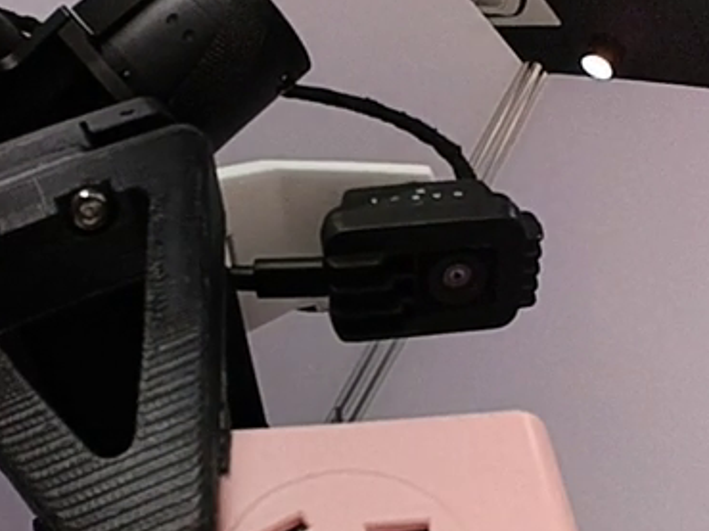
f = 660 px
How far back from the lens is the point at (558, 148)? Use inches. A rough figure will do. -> 34 inches
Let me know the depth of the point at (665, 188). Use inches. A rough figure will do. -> 29 inches
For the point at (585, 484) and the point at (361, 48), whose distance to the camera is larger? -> the point at (361, 48)
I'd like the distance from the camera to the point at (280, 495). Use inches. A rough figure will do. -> 3 inches
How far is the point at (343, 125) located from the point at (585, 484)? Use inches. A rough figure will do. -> 19 inches
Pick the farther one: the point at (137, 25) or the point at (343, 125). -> the point at (343, 125)
